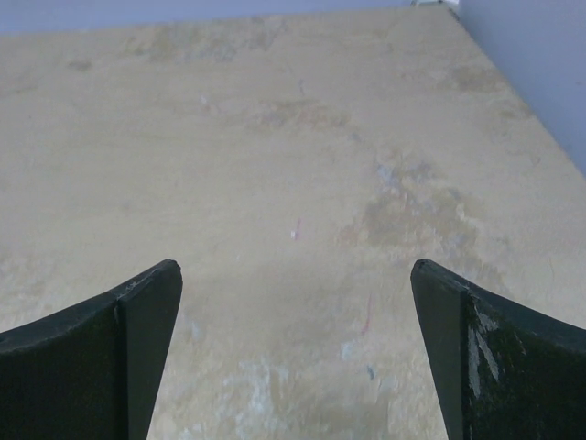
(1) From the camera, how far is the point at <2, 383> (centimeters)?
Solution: approximately 6.1 cm
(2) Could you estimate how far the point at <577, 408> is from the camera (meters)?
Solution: approximately 0.060 m
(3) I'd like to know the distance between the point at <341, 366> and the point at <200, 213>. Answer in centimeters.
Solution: approximately 13.9 cm
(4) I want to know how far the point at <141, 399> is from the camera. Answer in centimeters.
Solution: approximately 11.2 cm
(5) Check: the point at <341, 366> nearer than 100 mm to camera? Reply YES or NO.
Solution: NO
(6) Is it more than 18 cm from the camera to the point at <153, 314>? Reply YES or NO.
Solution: NO
